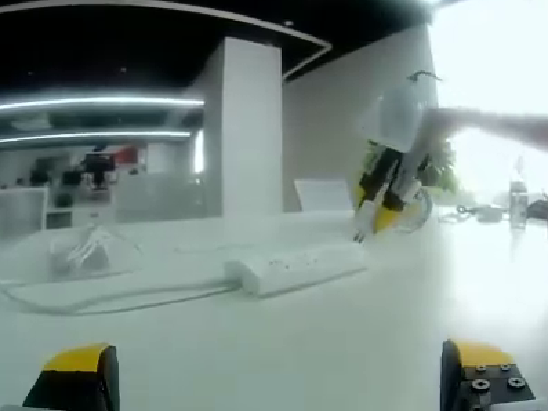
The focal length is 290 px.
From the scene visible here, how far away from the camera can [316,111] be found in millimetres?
3394

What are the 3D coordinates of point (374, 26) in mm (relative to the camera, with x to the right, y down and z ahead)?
(1039, -1838, 2464)

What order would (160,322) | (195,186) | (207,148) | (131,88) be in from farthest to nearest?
(131,88) > (207,148) > (195,186) > (160,322)

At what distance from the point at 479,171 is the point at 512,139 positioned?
79.99 inches

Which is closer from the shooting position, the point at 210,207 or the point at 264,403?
the point at 264,403

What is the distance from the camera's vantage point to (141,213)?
1249mm

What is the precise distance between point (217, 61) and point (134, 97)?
1.666m

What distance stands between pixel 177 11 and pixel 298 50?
1.452 metres

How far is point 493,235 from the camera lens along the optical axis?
622 millimetres

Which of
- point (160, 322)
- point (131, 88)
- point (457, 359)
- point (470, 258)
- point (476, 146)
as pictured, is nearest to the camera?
point (457, 359)

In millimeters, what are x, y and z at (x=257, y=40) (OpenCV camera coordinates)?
(-174, -1787, 2801)

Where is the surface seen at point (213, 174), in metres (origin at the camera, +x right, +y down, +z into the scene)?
(-0.621, -0.319, 2.939)

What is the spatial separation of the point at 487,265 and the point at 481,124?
227 millimetres

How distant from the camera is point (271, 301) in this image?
297 mm

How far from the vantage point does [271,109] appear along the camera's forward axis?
116.26 inches

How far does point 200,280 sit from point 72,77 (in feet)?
13.411

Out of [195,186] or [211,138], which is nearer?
[195,186]

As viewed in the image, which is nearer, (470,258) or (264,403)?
(264,403)

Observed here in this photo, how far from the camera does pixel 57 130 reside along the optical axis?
3304 mm

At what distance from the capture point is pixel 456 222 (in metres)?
0.879

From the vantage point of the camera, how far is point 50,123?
10.598 ft

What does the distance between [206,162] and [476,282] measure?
3023 mm

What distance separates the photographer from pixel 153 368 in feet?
0.533
